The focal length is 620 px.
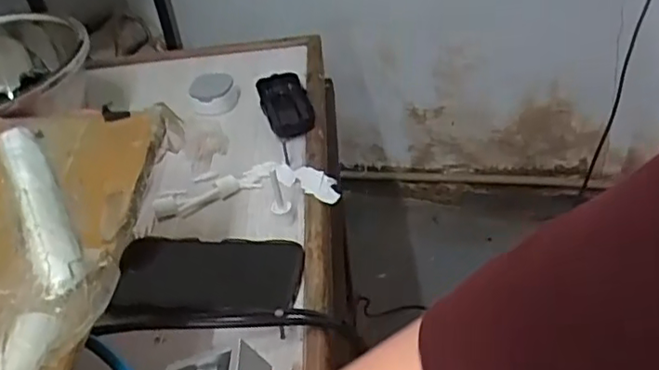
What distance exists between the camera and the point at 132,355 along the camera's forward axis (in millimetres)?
508

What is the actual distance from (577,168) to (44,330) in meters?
1.463

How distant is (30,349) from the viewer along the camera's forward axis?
0.311 m

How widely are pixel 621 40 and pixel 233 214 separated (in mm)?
999

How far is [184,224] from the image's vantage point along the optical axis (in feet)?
2.006

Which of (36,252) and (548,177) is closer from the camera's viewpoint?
(36,252)

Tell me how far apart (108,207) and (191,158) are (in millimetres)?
287

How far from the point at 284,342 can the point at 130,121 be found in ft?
0.690

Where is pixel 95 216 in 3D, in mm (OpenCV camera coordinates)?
(-151, 20, 399)

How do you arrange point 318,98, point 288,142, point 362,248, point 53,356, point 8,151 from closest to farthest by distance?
point 53,356 < point 8,151 < point 288,142 < point 318,98 < point 362,248

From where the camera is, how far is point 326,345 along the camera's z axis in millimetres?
462

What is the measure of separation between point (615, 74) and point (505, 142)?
11.79 inches

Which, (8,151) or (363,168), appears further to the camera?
(363,168)

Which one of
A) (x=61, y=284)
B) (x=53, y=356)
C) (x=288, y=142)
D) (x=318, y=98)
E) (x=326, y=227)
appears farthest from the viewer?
(x=318, y=98)

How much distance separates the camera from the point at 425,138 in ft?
5.326

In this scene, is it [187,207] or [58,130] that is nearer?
[58,130]

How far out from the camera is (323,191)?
61.9 centimetres

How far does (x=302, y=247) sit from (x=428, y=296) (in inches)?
41.67

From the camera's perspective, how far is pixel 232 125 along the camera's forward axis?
751mm

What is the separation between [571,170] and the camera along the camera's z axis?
5.150 ft

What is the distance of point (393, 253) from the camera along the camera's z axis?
1.552 metres

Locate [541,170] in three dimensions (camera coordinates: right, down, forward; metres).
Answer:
(0.543, -0.037, 1.577)

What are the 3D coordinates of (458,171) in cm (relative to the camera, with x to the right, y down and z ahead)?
(34.9, -3.6, 166.3)
